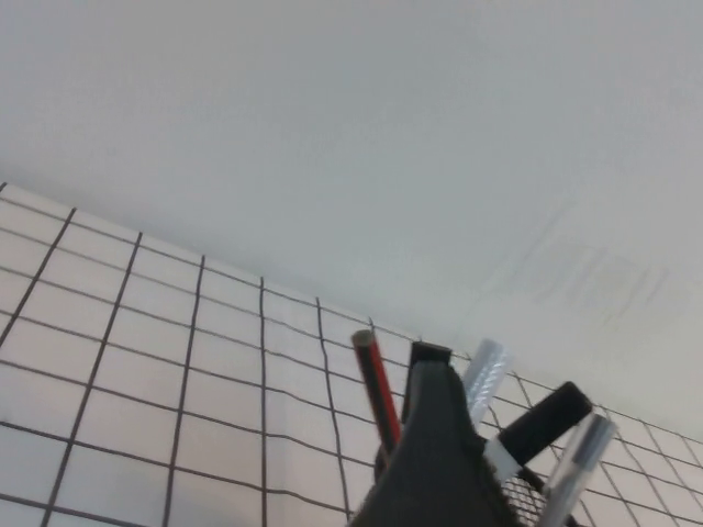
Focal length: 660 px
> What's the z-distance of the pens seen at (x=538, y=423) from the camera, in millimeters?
about 260 millimeters
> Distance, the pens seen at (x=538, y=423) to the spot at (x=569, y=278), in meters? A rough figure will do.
about 0.33 meters
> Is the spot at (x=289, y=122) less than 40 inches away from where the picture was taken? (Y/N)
Y
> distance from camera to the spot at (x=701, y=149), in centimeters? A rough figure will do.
about 51 centimeters
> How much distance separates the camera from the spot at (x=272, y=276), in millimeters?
about 537 millimeters
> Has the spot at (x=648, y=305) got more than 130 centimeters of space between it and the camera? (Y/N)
N
